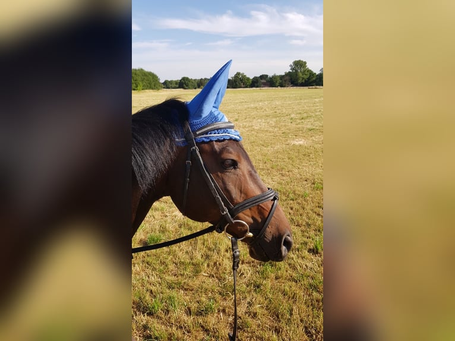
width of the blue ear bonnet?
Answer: 0.222m
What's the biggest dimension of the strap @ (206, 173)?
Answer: 0.400m
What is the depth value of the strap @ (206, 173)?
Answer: 1.145m
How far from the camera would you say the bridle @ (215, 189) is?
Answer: 1.166m
